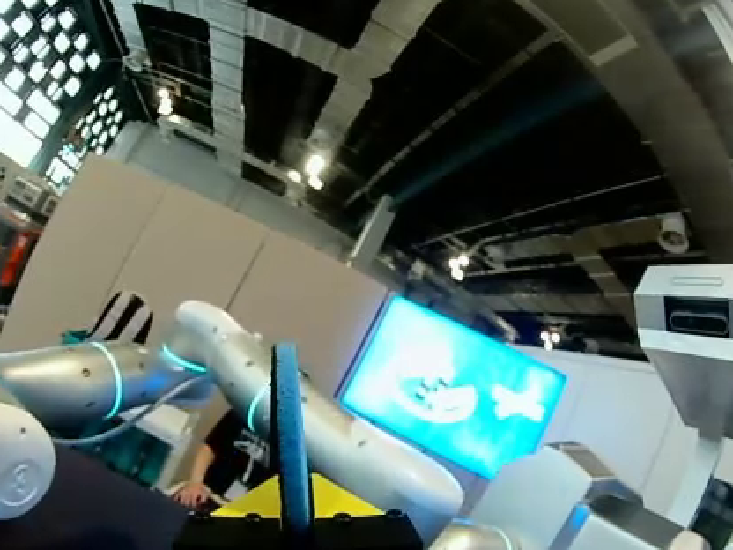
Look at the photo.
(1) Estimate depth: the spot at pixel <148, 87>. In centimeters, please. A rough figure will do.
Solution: Roughly 650 cm.
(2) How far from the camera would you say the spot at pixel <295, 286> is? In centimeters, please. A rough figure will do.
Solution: Roughly 216 cm.
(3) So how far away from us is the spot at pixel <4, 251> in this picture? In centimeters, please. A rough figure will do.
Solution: Close to 256 cm.
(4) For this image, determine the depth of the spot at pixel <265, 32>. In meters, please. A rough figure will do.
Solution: 4.36 m.
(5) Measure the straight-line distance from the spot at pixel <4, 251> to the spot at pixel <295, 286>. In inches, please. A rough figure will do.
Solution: The distance is about 134 in.
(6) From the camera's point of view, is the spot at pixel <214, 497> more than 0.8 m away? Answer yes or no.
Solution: Yes
